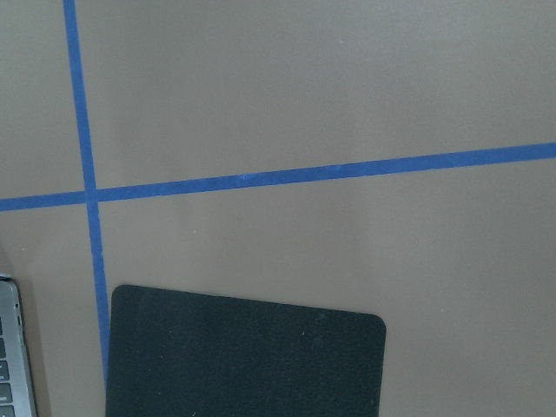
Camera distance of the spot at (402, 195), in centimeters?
approximately 27.6 cm
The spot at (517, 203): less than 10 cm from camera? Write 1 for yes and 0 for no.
0
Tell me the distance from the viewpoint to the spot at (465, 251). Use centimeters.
approximately 27.1 cm
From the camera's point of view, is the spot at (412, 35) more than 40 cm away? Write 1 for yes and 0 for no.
0
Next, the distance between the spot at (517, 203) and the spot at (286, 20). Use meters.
approximately 0.201 m
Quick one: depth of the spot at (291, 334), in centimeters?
approximately 29.2 cm
